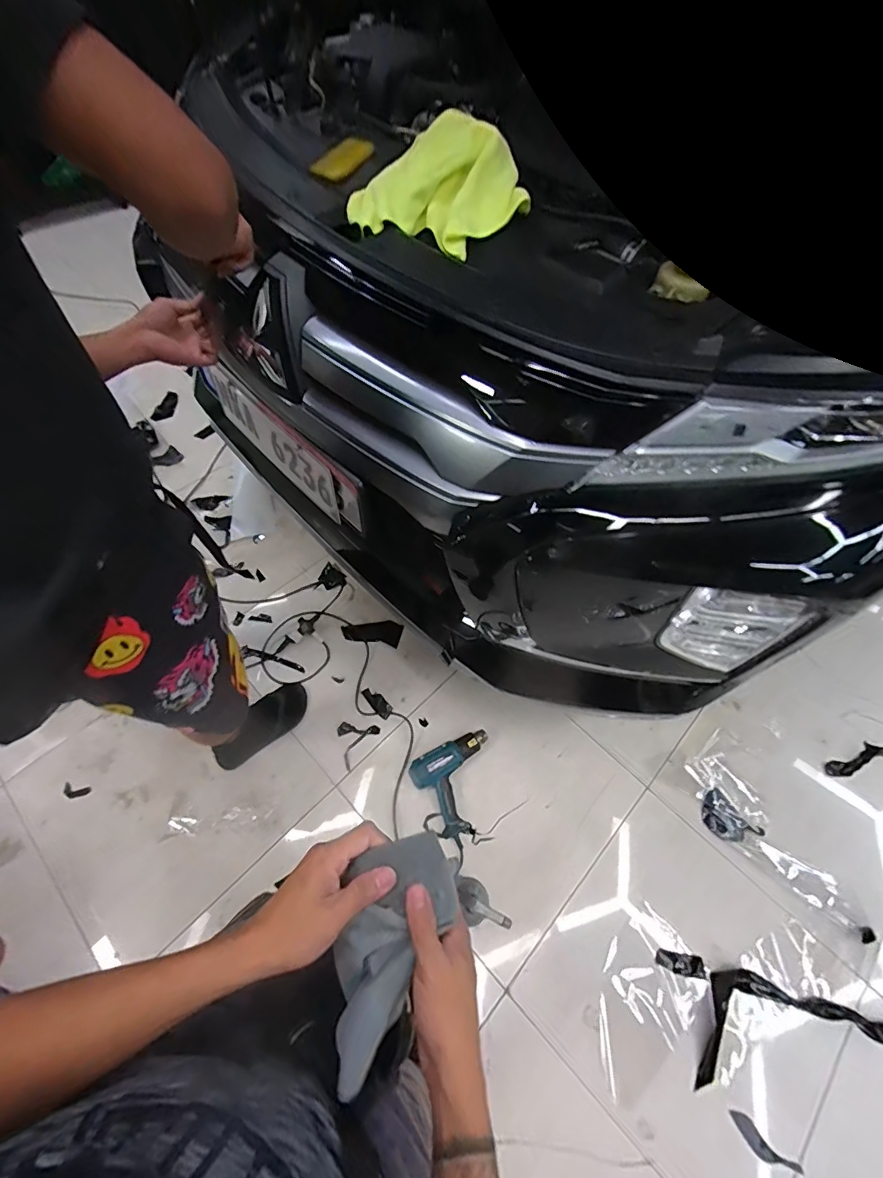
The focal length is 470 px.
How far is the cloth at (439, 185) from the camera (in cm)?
68.2
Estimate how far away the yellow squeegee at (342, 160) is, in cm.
78.9
